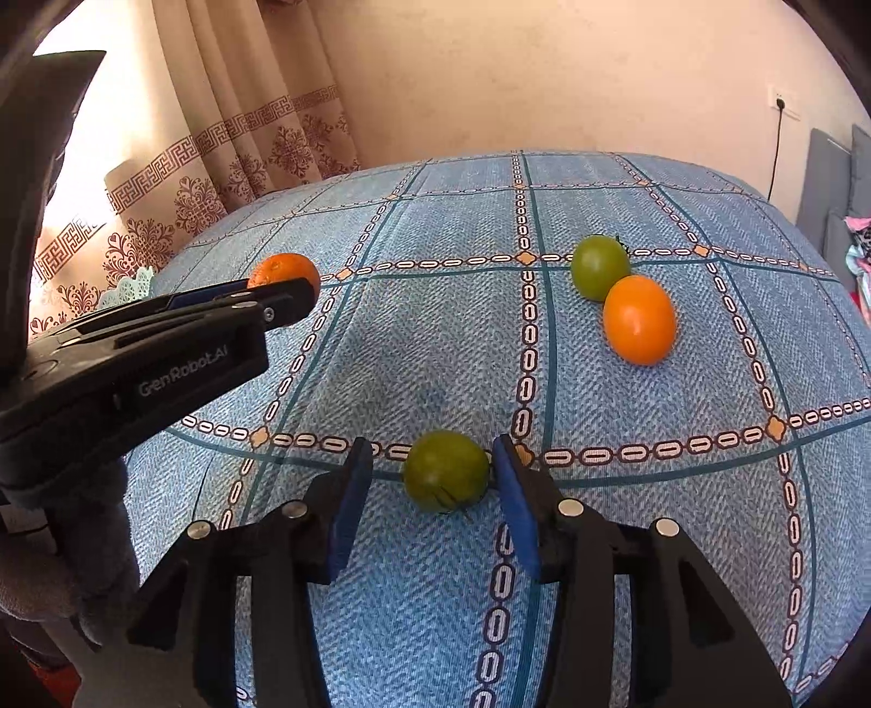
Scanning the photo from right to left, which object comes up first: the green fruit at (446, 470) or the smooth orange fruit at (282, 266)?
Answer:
the green fruit
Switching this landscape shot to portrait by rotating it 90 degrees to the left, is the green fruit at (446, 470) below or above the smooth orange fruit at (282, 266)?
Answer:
above
